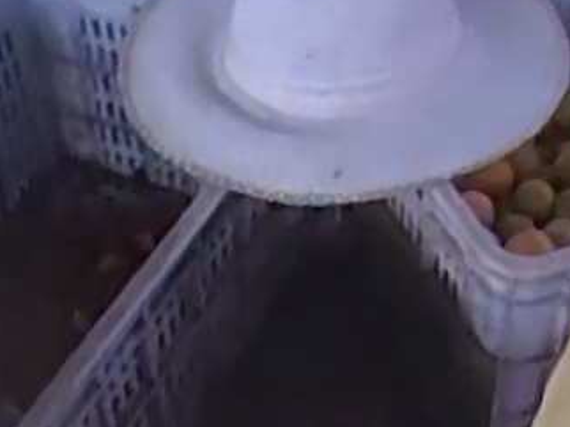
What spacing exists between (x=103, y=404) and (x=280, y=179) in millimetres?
217

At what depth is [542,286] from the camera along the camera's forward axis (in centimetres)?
87.6

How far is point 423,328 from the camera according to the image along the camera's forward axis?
111.0 cm

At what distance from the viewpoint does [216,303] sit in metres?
1.04

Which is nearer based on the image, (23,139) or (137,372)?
(137,372)

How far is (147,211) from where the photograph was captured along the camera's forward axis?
1271mm

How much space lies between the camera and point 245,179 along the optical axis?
929 mm

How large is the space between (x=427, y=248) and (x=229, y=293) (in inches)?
7.16

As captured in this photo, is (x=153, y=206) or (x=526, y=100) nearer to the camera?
(x=526, y=100)

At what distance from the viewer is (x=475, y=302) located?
93.0 centimetres

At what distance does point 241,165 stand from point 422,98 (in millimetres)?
162

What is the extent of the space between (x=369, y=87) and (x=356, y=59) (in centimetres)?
2.5

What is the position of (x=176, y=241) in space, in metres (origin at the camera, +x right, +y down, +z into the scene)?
(-0.081, 0.021, 0.873)

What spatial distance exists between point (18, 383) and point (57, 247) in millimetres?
145

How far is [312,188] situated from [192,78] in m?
0.17

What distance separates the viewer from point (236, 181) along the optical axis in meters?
0.93

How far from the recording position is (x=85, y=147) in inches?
52.38

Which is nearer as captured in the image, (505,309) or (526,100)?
(505,309)

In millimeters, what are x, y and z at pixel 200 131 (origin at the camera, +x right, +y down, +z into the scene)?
(-68, -66, 948)

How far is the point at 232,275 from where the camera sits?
1.04 meters

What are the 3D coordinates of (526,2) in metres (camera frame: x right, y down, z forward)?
(0.218, -0.190, 1.066)

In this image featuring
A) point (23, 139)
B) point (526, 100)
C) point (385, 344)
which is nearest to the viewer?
point (526, 100)

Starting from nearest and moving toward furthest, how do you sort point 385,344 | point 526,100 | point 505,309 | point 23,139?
1. point 505,309
2. point 526,100
3. point 385,344
4. point 23,139
